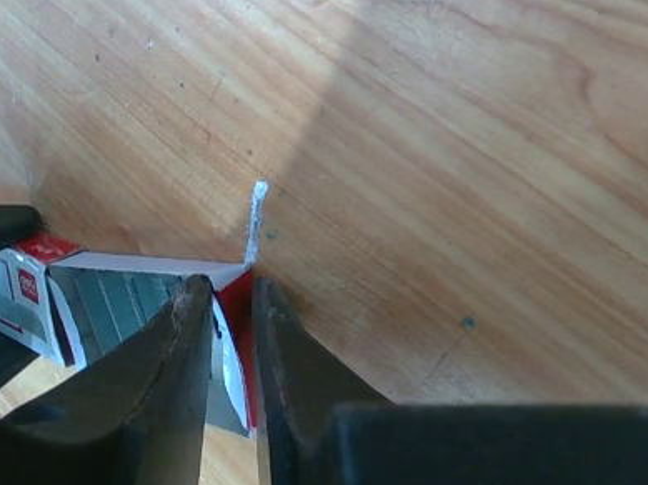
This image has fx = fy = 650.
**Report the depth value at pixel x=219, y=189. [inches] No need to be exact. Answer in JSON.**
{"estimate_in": 6}

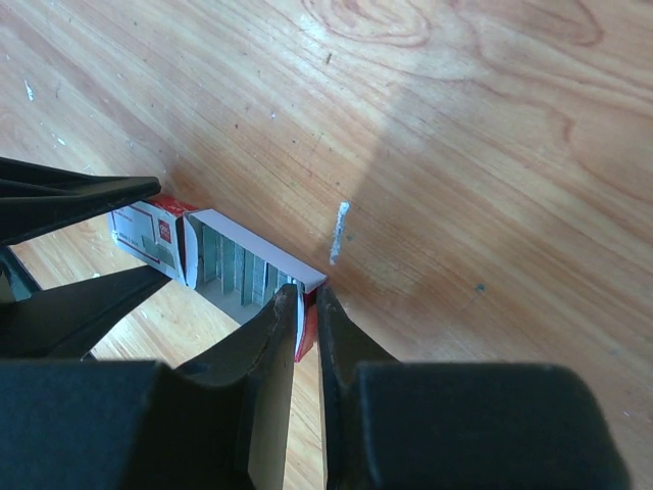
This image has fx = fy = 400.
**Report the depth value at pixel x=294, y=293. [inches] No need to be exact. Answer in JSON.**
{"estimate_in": 6}

